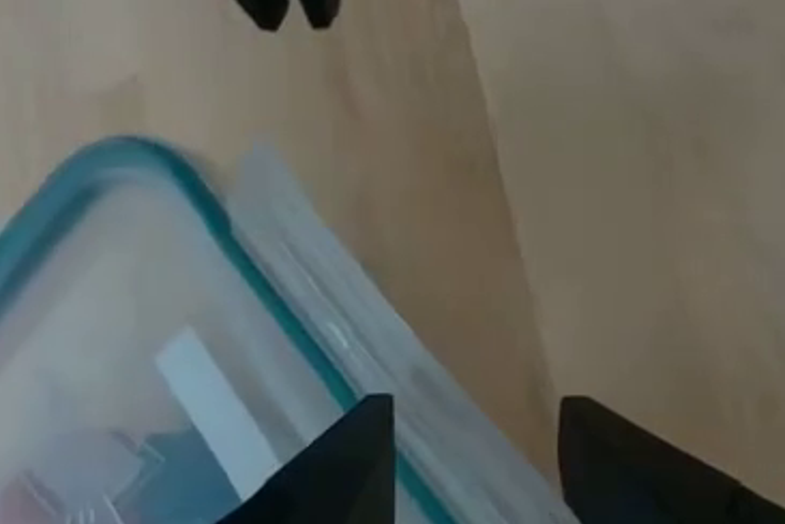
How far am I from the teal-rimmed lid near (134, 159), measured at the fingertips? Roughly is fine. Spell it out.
twenty-two centimetres
